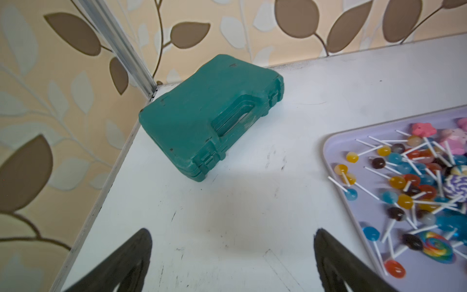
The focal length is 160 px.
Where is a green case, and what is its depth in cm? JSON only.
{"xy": [197, 119], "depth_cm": 27.7}
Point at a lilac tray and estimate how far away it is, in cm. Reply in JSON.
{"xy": [338, 145], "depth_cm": 25.5}
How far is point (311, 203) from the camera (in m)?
0.221
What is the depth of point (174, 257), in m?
0.219
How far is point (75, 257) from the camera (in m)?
0.255
